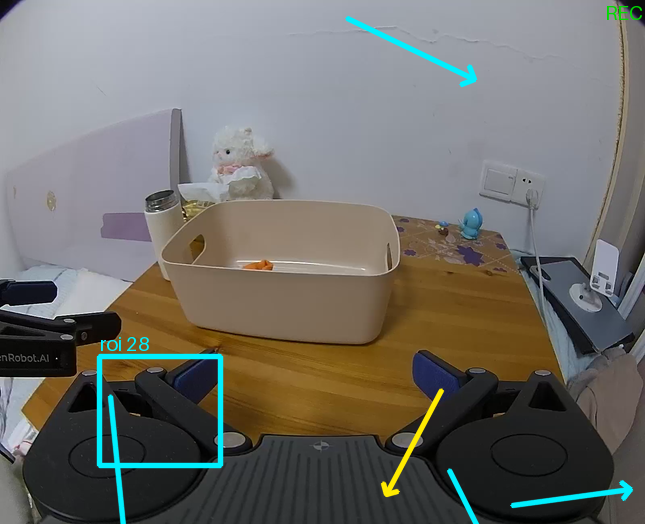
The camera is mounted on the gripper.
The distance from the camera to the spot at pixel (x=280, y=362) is 36.3 cm.
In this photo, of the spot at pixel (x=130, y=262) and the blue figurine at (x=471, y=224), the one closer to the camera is the blue figurine at (x=471, y=224).
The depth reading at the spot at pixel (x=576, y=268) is 60.4 cm.
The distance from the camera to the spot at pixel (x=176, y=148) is 70.0 cm.
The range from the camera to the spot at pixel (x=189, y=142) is 72.6 cm.
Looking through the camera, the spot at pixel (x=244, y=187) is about 63.6 cm away.
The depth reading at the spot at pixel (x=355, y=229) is 48.7 cm.
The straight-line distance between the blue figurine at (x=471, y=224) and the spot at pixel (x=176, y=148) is 78.4 cm.
